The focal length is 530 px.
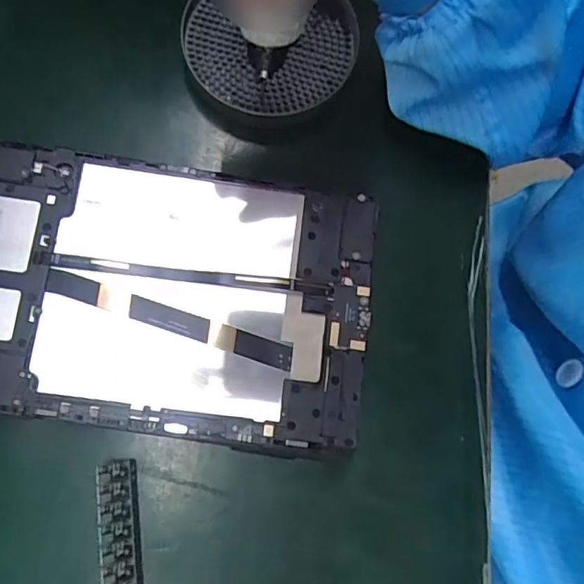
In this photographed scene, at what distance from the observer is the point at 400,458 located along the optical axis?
1.061 ft

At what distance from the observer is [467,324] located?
35.0 centimetres

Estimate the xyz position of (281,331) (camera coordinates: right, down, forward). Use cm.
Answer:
(-0.6, 2.2, 30.2)

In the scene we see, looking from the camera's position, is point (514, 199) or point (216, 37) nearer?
point (216, 37)

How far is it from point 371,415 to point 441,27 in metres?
0.214

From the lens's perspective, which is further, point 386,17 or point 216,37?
point 216,37

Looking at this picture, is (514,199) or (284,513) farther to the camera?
(514,199)

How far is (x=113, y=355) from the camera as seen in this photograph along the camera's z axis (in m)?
0.288

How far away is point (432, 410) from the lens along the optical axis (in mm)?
330

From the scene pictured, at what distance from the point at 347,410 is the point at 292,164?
161 mm

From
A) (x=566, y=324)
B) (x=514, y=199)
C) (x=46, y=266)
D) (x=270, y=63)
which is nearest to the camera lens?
(x=270, y=63)

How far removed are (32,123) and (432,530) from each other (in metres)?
0.348

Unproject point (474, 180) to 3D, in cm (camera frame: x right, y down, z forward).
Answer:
(11.8, -7.3, 35.3)

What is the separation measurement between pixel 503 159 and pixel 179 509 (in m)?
0.283

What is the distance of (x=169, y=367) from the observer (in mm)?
291

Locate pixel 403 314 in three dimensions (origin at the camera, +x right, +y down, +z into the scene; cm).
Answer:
(7.1, 1.4, 34.9)

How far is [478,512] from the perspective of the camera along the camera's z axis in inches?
12.64

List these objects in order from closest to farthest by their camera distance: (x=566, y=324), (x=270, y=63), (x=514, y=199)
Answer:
(x=270, y=63) → (x=566, y=324) → (x=514, y=199)

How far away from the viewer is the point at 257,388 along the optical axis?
0.969ft

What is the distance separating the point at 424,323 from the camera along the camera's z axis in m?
0.349

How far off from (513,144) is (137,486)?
295 mm

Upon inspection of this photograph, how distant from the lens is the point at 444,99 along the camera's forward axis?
0.301m

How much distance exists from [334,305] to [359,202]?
6.4 cm
